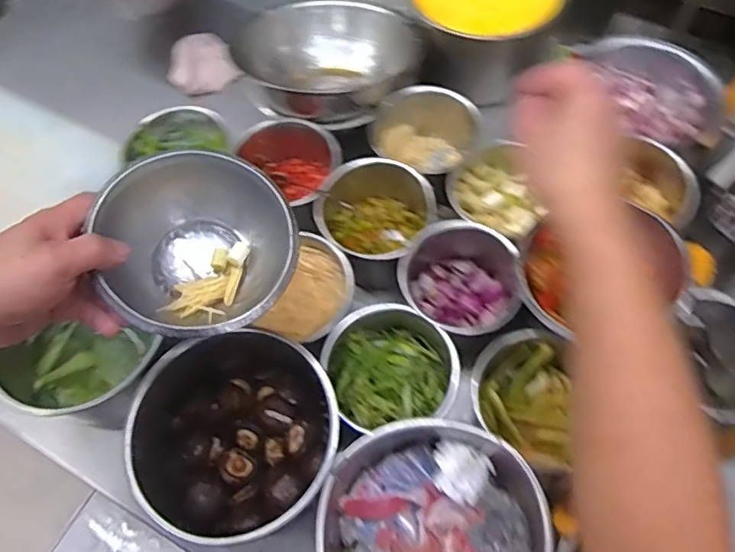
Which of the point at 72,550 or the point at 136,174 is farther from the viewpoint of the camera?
the point at 72,550

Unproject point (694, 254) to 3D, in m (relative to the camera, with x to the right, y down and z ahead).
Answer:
(0.295, -0.020, 0.511)

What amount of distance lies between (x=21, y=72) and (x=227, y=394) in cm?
58.8

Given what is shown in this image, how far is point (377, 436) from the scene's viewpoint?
46.3 cm

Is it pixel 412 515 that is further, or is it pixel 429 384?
pixel 429 384

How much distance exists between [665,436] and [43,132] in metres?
0.79

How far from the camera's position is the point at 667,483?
0.29 metres

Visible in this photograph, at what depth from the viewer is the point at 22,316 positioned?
376 mm

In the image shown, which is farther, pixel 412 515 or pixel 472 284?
pixel 472 284

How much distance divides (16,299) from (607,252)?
375 millimetres

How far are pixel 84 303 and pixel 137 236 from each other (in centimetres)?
7.4

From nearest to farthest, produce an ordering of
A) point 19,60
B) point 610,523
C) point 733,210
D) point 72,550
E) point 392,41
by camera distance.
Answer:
point 610,523 < point 733,210 < point 392,41 < point 19,60 < point 72,550

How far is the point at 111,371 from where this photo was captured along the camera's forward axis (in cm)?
57.3

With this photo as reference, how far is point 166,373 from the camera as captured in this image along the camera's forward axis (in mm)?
550

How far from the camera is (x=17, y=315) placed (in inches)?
14.69

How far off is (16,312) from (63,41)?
0.60 meters

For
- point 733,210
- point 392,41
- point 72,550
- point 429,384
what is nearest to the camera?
point 429,384

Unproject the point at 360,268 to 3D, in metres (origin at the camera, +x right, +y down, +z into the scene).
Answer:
(-0.008, -0.008, 0.629)

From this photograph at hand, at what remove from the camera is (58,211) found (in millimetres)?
402

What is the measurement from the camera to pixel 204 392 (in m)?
0.56

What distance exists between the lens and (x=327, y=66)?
75.6 centimetres

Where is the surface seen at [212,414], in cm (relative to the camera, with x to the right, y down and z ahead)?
(-14.8, 13.2, 53.9)

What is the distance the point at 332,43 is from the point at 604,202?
1.650ft
